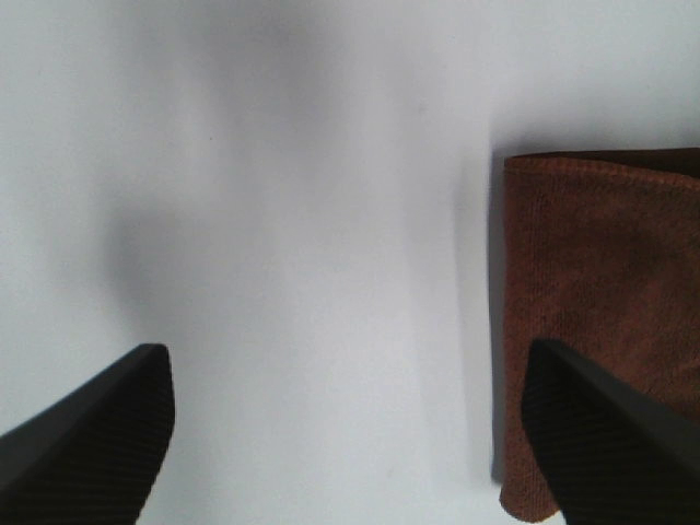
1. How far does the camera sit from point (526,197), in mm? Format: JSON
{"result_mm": 217}
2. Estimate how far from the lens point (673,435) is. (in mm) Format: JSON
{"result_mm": 80}
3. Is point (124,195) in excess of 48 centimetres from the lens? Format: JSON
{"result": false}
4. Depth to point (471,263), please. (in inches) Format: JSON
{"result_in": 9.1}
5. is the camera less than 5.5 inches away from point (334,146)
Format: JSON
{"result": false}
